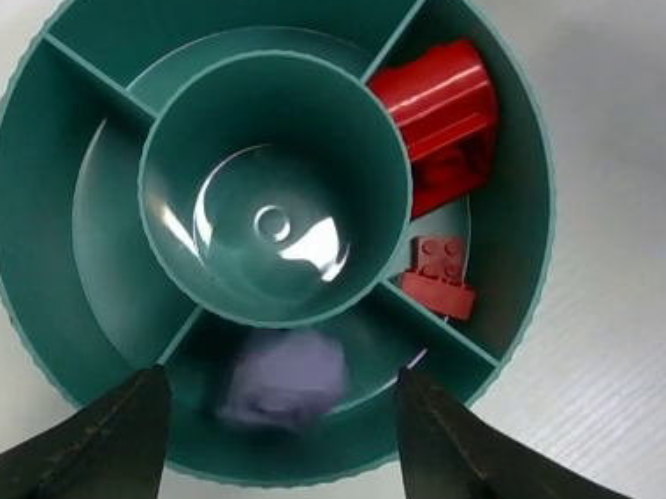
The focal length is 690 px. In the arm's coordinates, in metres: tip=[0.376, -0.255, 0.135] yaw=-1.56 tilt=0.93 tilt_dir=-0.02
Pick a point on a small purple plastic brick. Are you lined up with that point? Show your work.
Small purple plastic brick: pixel (275, 373)
Going straight down, the gripper lands at: (280, 373)
Gap right in the picture ≈ -0.001 m
Gap up in the picture ≈ 0.000 m
Picture right, in the arm's axes = (cos(yaw), sin(yaw)) = (cos(-1.56), sin(-1.56)) = (0.011, -1.000)
Picture up, in the arm's axes = (-sin(yaw), cos(yaw)) = (1.000, 0.011)
Move = gap right × picture right + gap up × picture up = -0.001 × (0.011, -1.000) + 0.000 × (1.000, 0.011) = (0.000, 0.001) m
Goal = tip + move = (0.376, -0.255) + (0.000, 0.001) = (0.376, -0.254) m
Distance to move = √(0.000² + 0.001²) = 0.001 m
Lined up (within 0.02 m)? 0.001 < 0.02, so yes
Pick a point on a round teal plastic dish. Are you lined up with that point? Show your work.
Round teal plastic dish: pixel (23, 231)
Going straight down, the gripper lands at: (280, 373)
Gap right in the picture ≈ -0.073 m
Gap up in the picture ≈ 0.042 m
Picture right, in the arm's axes = (cos(yaw), sin(yaw)) = (cos(-1.56), sin(-1.56)) = (0.011, -1.000)
Picture up, in the arm's axes = (-sin(yaw), cos(yaw)) = (1.000, 0.011)
Move = gap right × picture right + gap up × picture up = -0.073 × (0.011, -1.000) + 0.042 × (1.000, 0.011) = (0.041, 0.073) m
Goal = tip + move = (0.376, -0.255) + (0.041, 0.073) = (0.417, -0.182) m
Distance to move = √(0.041² + 0.073²) = 0.084 m
Lined up (within 0.02 m)? 0.084 ≥ 0.02, so no
